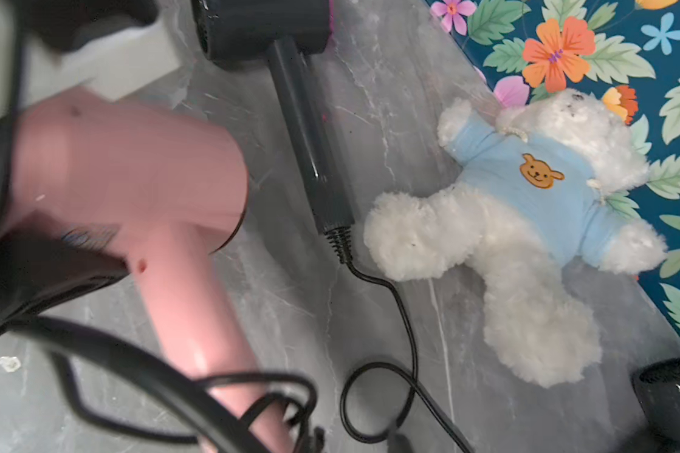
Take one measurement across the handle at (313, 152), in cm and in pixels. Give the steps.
Real size ~ 16.6 cm
Endpoints: (280, 38), (336, 228)
Size in the image = sqrt((336 - 280)**2 + (228 - 38)**2) = 198 px
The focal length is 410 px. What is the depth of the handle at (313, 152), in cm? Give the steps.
Distance from the camera = focal length * real size / size in the image = 410 * 16.6 / 198 = 34.4 cm
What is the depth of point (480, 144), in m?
0.396
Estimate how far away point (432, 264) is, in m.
0.319
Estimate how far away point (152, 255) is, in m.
0.184
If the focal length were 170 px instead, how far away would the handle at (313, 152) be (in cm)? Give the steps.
Distance from the camera = focal length * real size / size in the image = 170 * 16.6 / 198 = 14.3 cm
